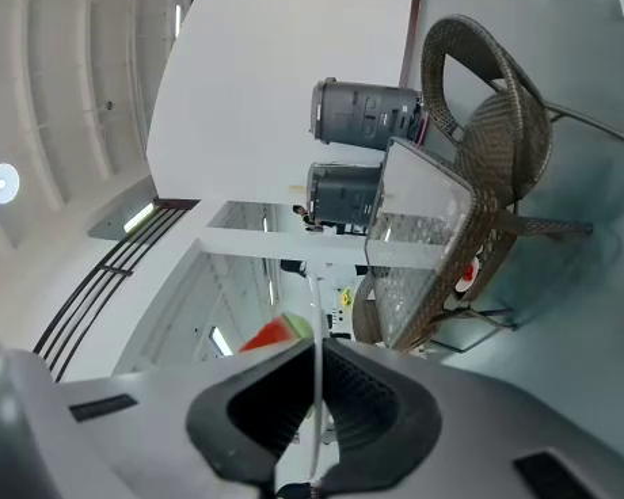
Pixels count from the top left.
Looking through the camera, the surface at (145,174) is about 3.7 meters away.
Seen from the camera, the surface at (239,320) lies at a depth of 4.2 meters.
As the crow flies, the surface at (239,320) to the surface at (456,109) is 4.8 meters.
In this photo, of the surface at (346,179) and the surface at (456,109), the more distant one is the surface at (346,179).
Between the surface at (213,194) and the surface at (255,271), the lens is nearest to the surface at (213,194).
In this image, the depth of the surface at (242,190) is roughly 2.8 meters.
